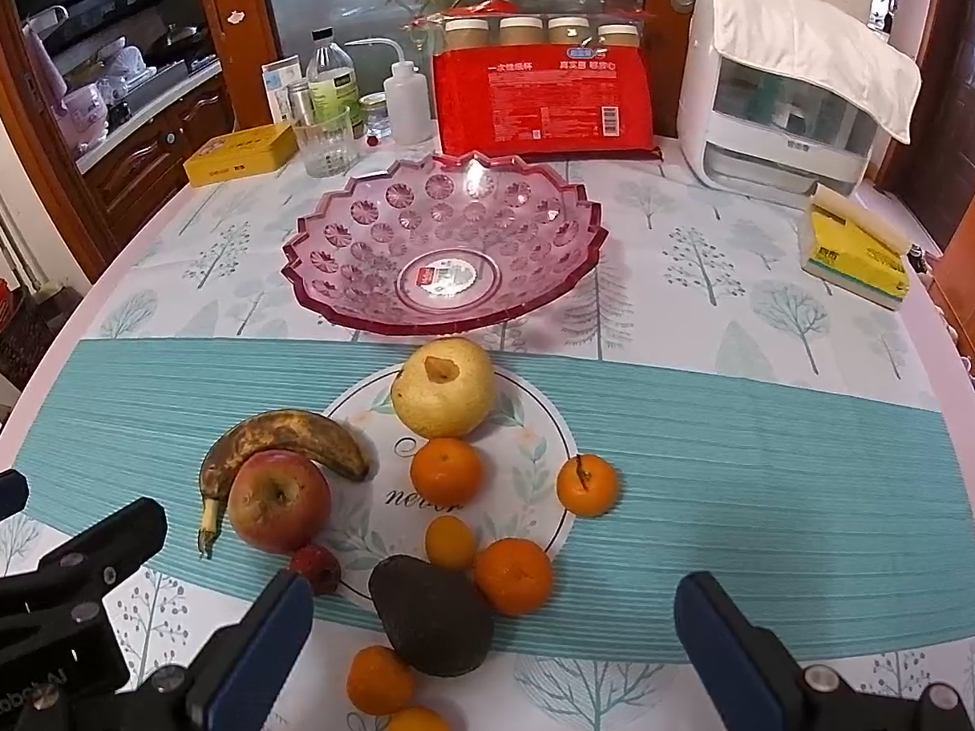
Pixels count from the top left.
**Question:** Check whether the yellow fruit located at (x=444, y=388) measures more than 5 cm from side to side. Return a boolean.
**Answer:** True

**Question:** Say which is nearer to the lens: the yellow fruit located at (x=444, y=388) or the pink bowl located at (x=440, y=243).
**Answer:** yellow fruit

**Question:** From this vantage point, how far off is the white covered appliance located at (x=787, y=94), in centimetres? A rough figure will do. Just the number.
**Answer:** 40

